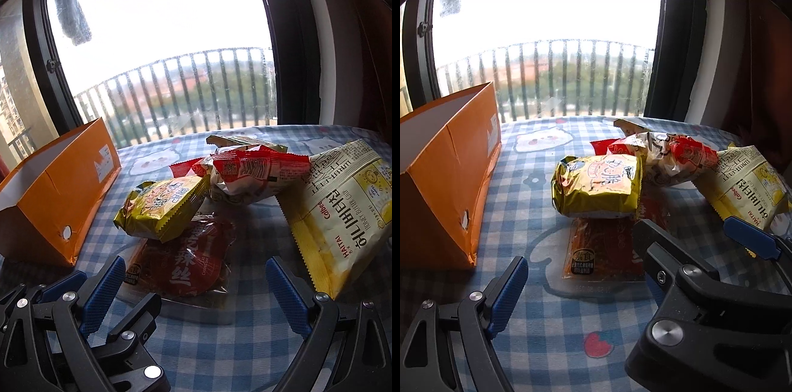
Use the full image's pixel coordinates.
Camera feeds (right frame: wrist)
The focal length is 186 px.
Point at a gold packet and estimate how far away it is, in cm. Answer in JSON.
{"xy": [600, 186], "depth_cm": 15.0}
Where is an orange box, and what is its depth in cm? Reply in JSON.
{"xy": [433, 192], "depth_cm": 8.6}
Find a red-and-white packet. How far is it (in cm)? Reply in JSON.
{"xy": [675, 157], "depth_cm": 15.1}
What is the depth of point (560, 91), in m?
1.607
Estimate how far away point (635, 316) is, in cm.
12.8
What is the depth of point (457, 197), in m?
0.122
